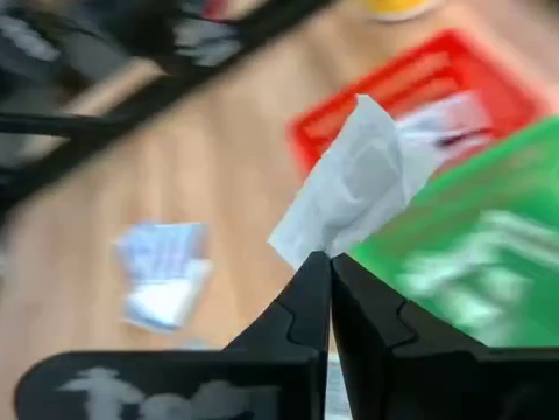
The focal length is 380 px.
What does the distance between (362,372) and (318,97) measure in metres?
0.358

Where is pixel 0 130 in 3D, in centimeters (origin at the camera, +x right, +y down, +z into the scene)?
(-35.5, -10.2, 50.1)

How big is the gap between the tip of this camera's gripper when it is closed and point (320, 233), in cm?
1.6

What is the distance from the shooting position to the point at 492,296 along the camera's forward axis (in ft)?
0.755

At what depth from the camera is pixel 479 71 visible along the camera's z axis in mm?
269

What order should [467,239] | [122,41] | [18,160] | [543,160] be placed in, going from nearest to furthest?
[543,160], [467,239], [122,41], [18,160]

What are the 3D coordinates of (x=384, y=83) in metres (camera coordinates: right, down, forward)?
(0.085, -0.102, 0.303)

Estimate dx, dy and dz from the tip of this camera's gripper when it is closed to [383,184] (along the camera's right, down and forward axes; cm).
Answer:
(1.6, -2.6, 1.0)

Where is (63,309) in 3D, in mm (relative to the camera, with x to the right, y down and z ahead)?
(-241, 111, 437)

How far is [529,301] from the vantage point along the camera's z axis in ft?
0.727

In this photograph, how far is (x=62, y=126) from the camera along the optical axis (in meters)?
0.528

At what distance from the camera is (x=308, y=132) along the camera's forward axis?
31.9 centimetres

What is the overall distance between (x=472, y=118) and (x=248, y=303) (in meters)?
0.233

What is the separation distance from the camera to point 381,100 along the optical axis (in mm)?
312

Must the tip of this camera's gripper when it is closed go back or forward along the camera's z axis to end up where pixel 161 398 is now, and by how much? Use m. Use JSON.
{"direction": "back", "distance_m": 0.071}

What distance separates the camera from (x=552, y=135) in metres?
0.215

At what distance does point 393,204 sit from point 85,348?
38.2 cm

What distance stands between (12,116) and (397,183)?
550 millimetres

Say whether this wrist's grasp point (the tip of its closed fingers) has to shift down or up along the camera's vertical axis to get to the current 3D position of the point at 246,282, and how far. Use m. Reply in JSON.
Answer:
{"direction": "down", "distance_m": 0.045}

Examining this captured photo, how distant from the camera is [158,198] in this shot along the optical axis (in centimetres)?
45.0

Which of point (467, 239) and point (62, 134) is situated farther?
point (62, 134)

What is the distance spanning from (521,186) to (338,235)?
0.620 ft

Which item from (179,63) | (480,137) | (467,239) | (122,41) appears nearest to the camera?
(467,239)

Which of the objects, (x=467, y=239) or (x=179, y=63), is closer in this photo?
(x=467, y=239)

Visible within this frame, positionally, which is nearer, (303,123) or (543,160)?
(543,160)

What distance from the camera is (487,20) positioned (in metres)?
0.342

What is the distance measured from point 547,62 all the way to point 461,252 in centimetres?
17.9
